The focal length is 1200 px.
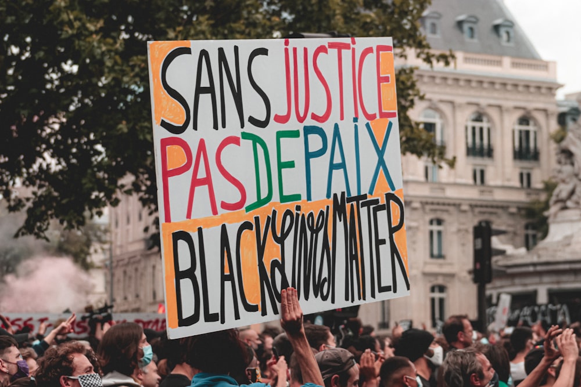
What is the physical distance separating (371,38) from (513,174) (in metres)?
58.3

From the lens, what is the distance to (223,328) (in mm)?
5207

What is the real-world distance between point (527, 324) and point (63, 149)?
15823mm

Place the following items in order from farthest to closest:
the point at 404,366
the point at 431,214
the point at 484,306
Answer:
the point at 431,214 > the point at 484,306 > the point at 404,366

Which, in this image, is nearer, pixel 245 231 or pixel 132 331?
pixel 245 231

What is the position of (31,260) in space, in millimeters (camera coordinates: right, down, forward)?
(-8419, 2192, 39125)

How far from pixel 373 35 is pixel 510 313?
16.7m

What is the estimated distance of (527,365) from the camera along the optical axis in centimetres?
824

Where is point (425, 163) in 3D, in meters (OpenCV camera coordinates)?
(6.77, -1.49, 60.31)

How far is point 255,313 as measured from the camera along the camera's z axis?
17.6 ft

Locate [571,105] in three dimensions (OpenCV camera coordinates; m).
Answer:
(15.97, -4.98, 68.25)

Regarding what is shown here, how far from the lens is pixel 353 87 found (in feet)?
19.8

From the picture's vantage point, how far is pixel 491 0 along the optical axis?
223ft

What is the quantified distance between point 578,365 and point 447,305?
172 feet

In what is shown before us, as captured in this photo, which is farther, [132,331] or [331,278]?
[132,331]

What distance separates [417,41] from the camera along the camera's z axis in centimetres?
2181

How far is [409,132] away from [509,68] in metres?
44.4

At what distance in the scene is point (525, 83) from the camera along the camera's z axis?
63656 mm

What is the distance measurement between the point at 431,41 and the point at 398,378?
5746 centimetres

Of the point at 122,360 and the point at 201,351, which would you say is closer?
the point at 201,351

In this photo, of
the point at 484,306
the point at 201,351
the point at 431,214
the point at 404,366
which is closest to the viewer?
the point at 201,351

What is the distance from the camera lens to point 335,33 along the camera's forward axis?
8359 mm

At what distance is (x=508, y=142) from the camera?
207 ft
